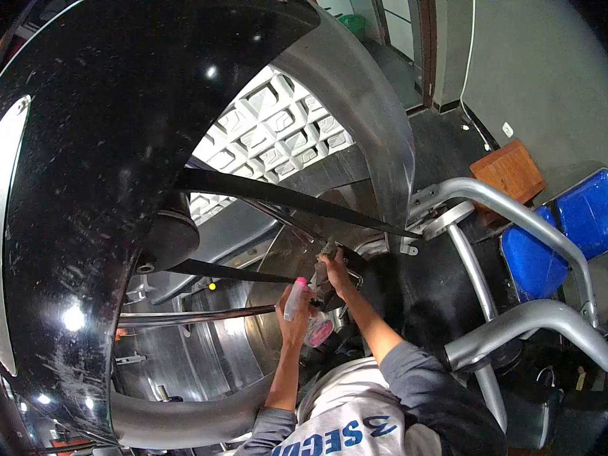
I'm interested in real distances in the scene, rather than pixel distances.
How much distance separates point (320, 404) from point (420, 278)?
3.337 feet

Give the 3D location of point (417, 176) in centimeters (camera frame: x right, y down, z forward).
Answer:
(75.0, -34.6, 138.5)

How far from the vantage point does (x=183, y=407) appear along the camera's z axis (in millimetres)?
229

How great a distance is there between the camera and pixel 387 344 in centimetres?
39.8

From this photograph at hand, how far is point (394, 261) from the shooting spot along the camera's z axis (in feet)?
4.188

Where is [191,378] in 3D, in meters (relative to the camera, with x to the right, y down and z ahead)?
(-1.010, 1.339, 1.584)

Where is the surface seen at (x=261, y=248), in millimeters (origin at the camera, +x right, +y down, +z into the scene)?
(-269, 126, 1445)

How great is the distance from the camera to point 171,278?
3.752 ft

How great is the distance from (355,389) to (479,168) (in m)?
1.110

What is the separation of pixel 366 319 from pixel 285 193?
1.134ft

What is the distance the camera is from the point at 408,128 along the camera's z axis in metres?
0.291

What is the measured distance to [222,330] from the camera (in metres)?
1.572

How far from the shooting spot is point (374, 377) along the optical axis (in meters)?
0.399

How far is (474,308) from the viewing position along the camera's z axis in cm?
99.8

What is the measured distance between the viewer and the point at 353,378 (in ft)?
1.366

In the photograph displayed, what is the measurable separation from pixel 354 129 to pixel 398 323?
4.101 feet

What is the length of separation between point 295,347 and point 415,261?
1.058 metres
